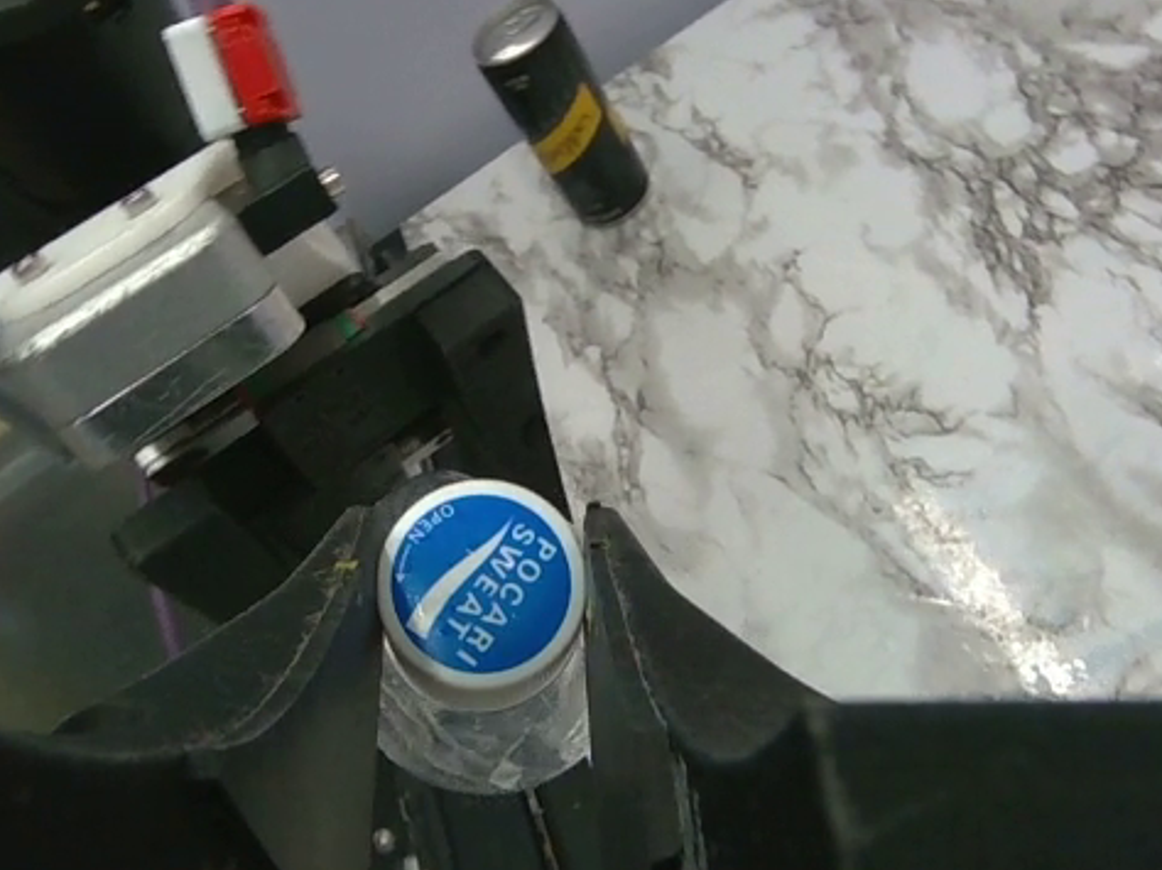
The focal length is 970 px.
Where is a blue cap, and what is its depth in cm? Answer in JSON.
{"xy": [481, 562], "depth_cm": 12.5}
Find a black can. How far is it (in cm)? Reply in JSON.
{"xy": [530, 55], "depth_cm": 52.3}
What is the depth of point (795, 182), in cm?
57.6
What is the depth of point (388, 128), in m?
0.734
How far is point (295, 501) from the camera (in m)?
0.233
